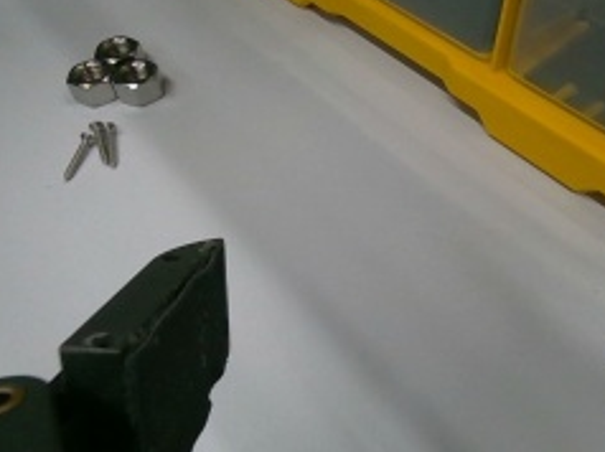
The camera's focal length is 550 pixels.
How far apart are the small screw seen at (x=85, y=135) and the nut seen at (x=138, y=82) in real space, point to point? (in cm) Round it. 3 centimeters
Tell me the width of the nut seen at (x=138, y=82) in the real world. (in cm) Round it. 2 centimeters
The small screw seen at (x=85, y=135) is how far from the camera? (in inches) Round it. 10 inches
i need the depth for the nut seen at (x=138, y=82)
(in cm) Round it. 26 centimeters
